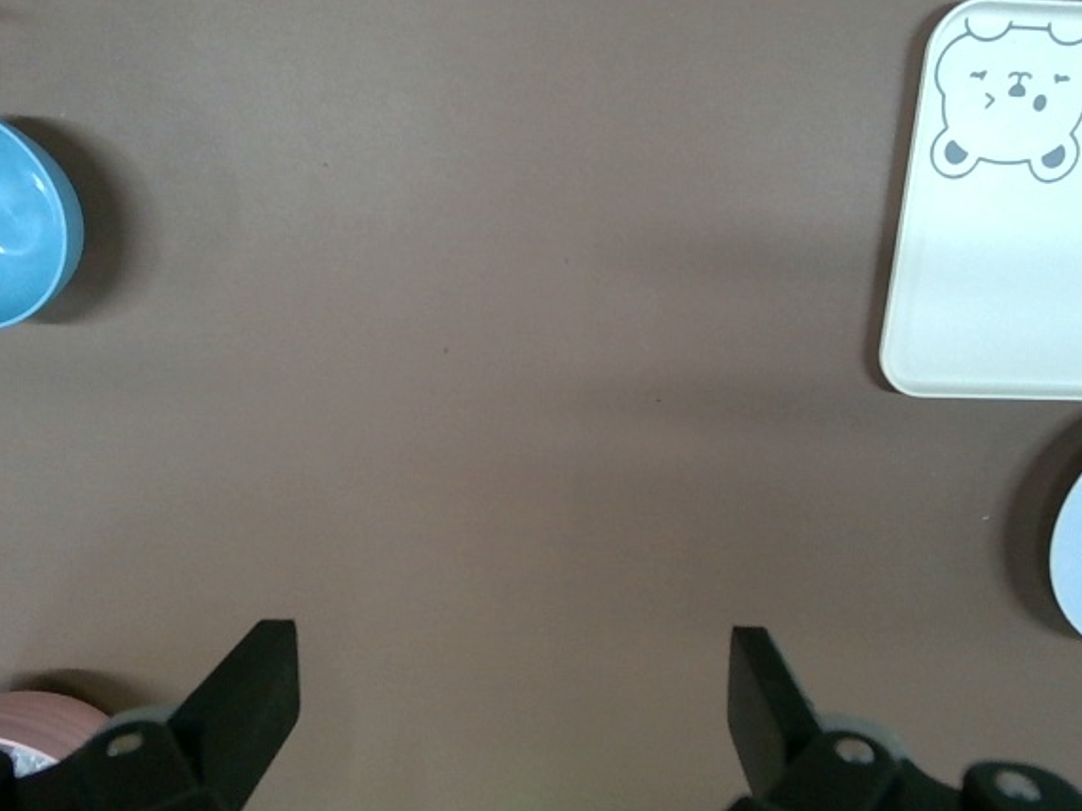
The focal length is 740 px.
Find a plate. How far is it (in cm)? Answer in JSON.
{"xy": [1079, 567], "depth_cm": 55.9}
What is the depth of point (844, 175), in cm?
50.0
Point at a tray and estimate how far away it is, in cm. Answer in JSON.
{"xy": [1024, 292], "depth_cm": 52.5}
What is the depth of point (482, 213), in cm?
49.7
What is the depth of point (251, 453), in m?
0.535
